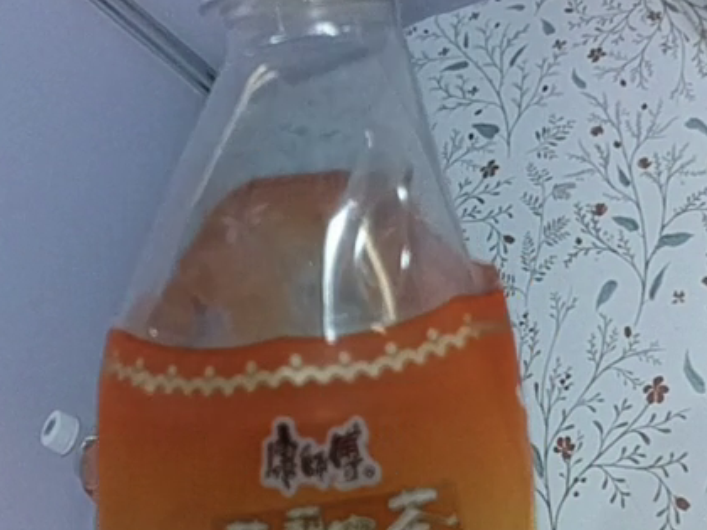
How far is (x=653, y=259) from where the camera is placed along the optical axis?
38.3cm

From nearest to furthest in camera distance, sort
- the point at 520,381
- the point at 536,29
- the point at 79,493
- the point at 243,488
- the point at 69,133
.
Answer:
the point at 243,488, the point at 520,381, the point at 536,29, the point at 79,493, the point at 69,133

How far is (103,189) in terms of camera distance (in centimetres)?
71.2

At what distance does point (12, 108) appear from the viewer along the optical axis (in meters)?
0.609

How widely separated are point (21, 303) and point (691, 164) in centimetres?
69.0

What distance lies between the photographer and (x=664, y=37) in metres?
0.463

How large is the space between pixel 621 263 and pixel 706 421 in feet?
0.440

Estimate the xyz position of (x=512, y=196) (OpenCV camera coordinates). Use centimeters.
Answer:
(13.7, -6.0, 48.2)

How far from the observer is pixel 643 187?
16.25 inches

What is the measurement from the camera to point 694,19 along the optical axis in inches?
17.78

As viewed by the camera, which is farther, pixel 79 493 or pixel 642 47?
pixel 79 493

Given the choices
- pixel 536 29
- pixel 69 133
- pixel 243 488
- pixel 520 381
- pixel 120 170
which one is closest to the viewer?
pixel 243 488

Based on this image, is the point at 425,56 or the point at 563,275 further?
the point at 425,56

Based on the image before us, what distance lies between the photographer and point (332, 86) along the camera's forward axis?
0.068m

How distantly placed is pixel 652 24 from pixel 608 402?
1.213 feet

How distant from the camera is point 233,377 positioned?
51 mm

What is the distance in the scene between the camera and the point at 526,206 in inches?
18.44

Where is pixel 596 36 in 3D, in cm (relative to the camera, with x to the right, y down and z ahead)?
(24.2, -23.1, 51.0)

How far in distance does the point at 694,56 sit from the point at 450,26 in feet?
0.972

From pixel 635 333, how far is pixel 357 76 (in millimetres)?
365

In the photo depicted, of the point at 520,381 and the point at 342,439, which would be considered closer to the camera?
the point at 342,439

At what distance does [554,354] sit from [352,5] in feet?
1.222

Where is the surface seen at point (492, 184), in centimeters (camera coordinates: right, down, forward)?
(12.3, -7.3, 49.9)
